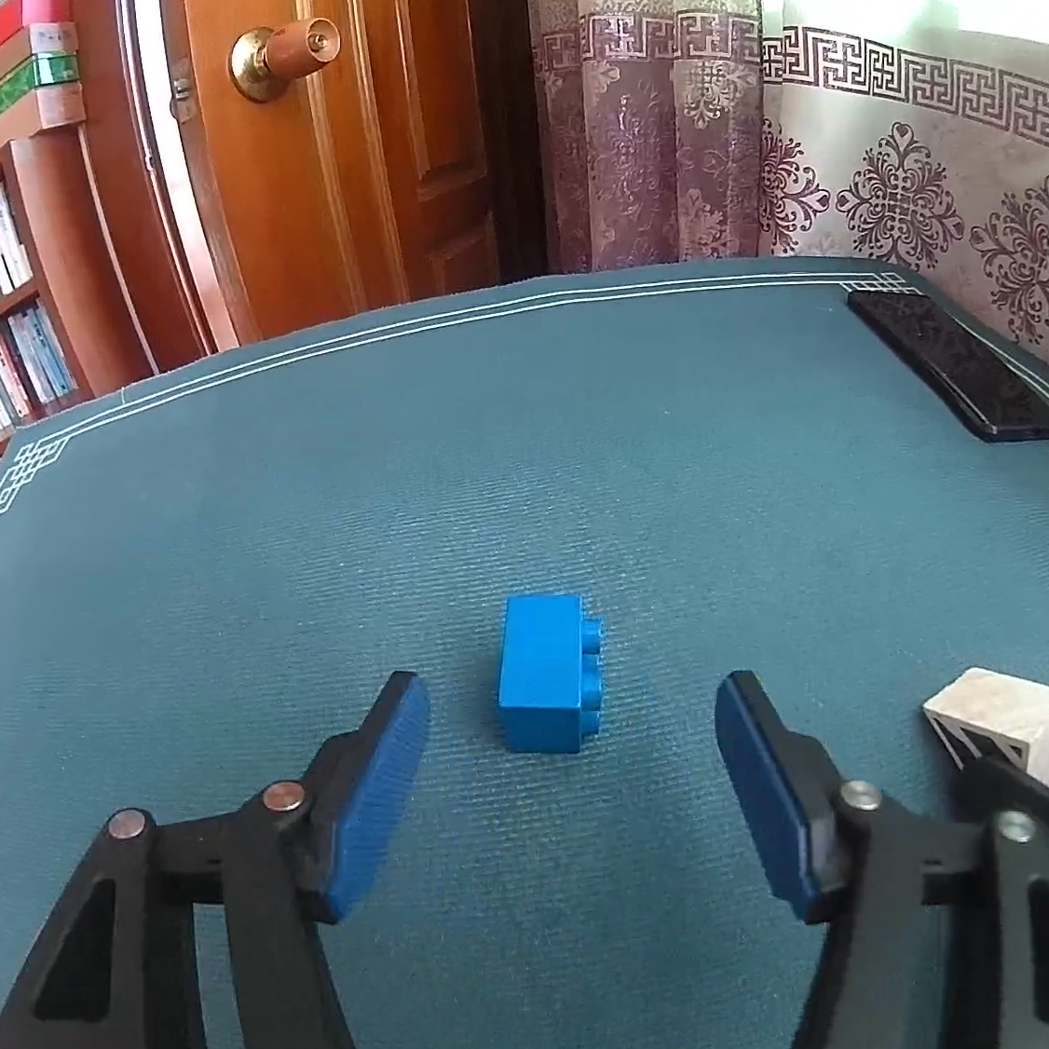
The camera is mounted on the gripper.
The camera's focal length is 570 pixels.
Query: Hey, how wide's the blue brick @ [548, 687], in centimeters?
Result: Maybe 2.6 centimeters.
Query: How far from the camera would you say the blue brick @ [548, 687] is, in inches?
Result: 5.2 inches or so.
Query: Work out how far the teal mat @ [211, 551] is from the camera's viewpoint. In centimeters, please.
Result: Somewhere near 20.7 centimeters.
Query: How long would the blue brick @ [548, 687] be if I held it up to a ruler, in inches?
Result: I'd put the blue brick @ [548, 687] at 1.7 inches.
